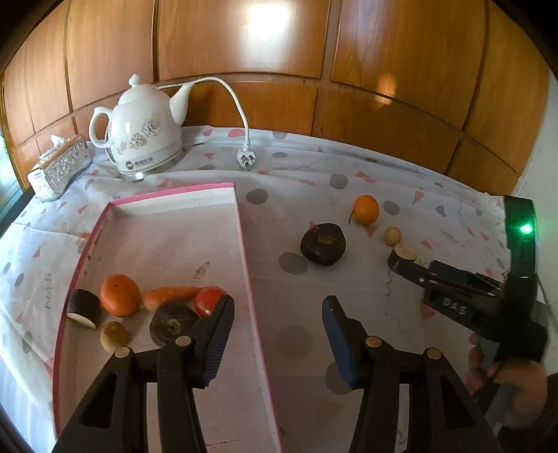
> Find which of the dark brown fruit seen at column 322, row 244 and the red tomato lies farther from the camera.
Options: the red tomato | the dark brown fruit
the dark brown fruit
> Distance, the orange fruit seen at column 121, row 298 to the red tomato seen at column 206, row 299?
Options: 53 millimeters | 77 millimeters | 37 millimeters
77 millimeters
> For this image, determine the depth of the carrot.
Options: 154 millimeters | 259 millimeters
154 millimeters
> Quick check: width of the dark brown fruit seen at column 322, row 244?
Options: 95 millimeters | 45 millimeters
45 millimeters
